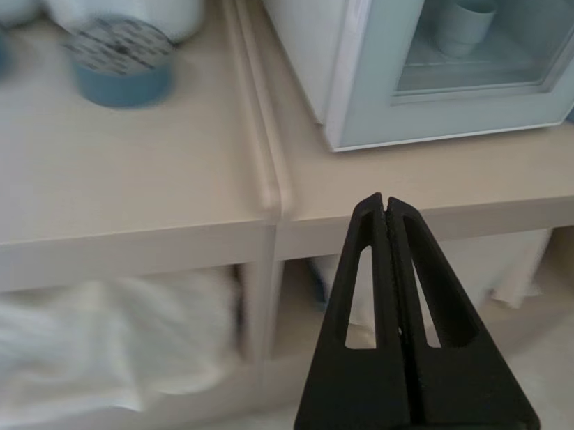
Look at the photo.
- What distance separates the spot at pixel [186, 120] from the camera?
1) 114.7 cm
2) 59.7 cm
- 2
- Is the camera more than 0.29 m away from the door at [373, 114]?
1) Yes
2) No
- 1
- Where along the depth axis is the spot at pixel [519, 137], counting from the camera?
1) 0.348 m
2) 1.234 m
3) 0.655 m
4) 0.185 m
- 3
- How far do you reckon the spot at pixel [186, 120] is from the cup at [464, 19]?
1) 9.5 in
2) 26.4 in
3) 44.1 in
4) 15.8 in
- 4
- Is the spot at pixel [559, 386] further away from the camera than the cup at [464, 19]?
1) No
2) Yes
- 2
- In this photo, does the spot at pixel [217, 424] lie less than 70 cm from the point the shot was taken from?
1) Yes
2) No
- 2
